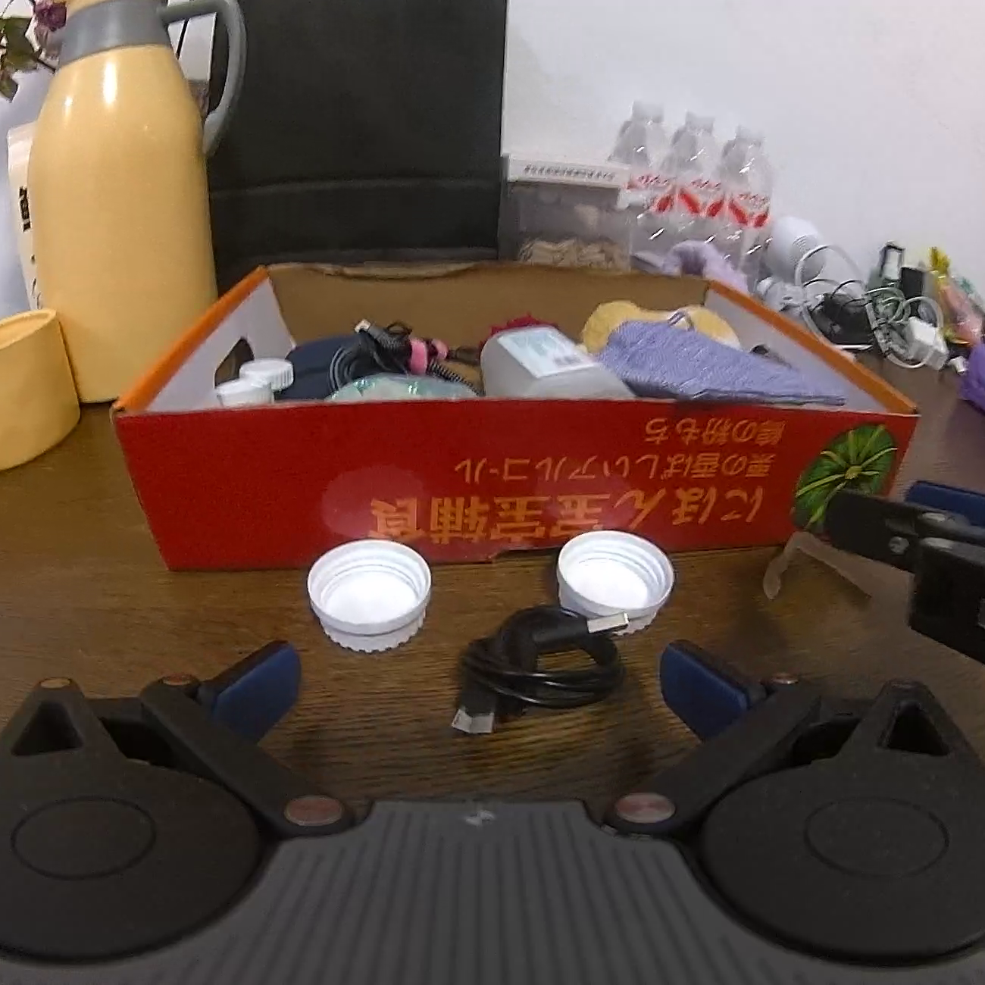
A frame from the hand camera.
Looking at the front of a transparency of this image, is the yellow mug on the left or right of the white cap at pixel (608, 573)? left
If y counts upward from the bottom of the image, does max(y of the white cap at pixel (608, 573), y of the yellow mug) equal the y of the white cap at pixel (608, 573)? no
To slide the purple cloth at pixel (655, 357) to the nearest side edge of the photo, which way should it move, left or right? right
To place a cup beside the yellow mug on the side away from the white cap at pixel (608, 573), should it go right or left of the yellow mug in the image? left
